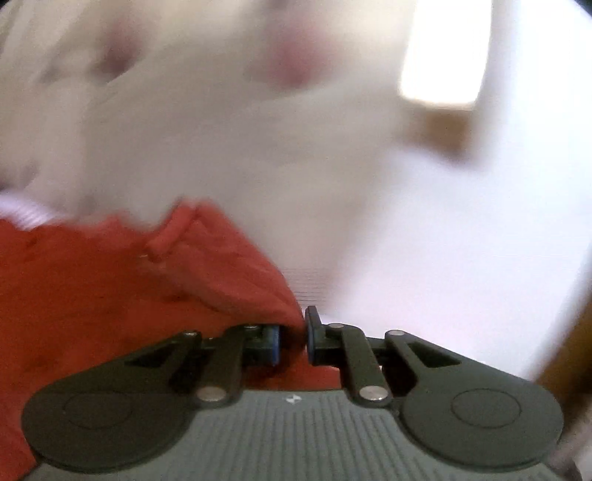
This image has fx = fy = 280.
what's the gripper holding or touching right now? a reddish-orange cloth
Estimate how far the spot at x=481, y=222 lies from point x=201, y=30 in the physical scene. 0.571 m
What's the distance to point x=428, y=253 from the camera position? 0.448 m
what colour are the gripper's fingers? the gripper's fingers are black.
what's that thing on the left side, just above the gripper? it's a piece of reddish-orange fabric, bunched up and folded.
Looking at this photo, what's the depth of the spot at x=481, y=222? 0.426 m
